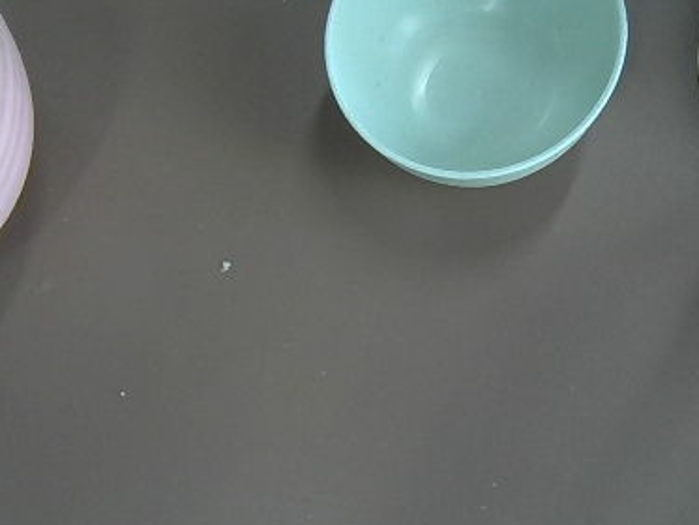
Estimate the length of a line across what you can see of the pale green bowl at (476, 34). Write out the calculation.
True size ≈ 13.2 cm
Edge pixels: (327, 54), (624, 54)
Size in pixels = 624 − 327 = 297 px
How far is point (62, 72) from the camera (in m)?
0.470
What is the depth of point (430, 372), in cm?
42.1
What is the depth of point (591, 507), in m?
0.402
